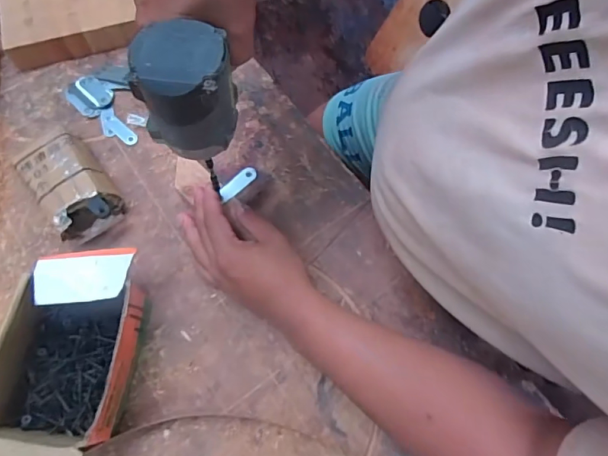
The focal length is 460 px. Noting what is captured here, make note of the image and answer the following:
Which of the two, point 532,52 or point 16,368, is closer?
point 532,52

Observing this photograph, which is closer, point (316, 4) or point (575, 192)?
point (575, 192)

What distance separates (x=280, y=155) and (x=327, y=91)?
3.803 ft

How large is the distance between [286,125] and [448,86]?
0.290 metres

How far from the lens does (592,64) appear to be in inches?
7.53

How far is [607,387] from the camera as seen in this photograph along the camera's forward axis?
0.214m

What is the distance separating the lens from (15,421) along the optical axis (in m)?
0.405

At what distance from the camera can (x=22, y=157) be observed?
18.85 inches

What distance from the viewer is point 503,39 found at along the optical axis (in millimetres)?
228

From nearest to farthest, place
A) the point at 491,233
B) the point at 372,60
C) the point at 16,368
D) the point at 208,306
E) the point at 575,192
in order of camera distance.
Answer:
the point at 575,192 < the point at 491,233 < the point at 16,368 < the point at 208,306 < the point at 372,60

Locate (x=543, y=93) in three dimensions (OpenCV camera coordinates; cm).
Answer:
(11.3, -6.4, 21.5)

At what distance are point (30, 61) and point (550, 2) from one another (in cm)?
59.5

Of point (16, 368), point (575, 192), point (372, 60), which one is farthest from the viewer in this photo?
point (372, 60)

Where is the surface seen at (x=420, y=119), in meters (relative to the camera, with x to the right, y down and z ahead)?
(0.080, -0.075, 0.312)

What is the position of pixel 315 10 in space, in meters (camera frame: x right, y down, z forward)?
(0.043, -0.839, 1.683)

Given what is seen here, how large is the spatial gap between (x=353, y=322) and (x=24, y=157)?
0.383 meters

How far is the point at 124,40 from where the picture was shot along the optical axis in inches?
22.56

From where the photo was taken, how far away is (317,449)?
439mm

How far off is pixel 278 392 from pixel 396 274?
0.165 meters

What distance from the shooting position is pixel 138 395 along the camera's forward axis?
44.7 cm

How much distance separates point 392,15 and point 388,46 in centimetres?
11.5

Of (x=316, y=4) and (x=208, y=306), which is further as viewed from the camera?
(x=316, y=4)

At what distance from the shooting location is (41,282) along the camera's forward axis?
403 mm
